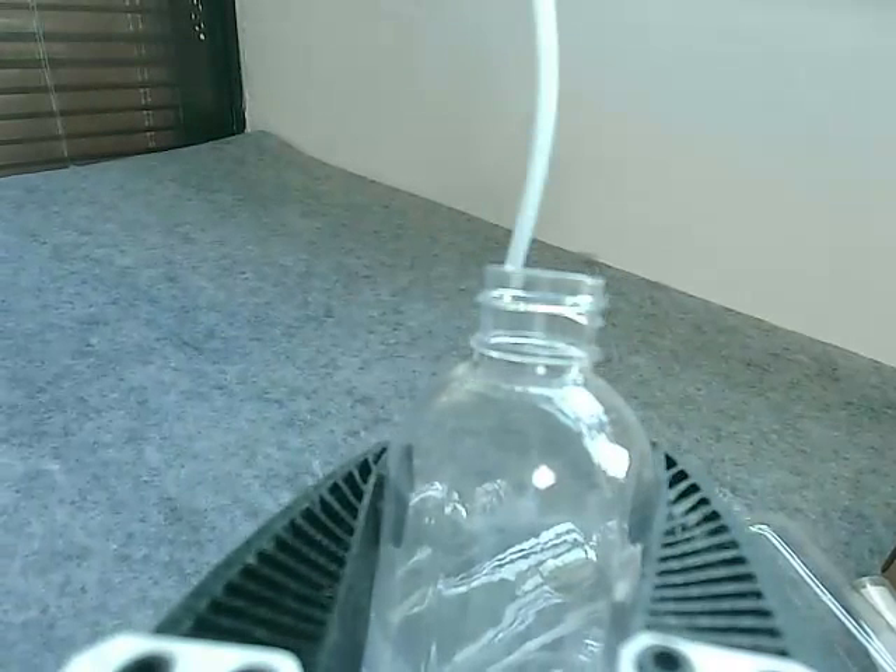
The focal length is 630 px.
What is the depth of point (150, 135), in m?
0.71
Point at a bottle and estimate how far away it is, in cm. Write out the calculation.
Position in the image: (521, 500)
Edges: (387, 463), (659, 492)
Span in pixels = sqrt((659 - 387)**2 + (492 - 463)**2) = 274 px
Actual span ~ 4.6 cm
Distance from the camera = focal length * actual span / span in pixels = 630 * 4.6 / 274 = 10.6 cm
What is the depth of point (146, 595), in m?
0.24
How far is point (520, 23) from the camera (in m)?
0.49
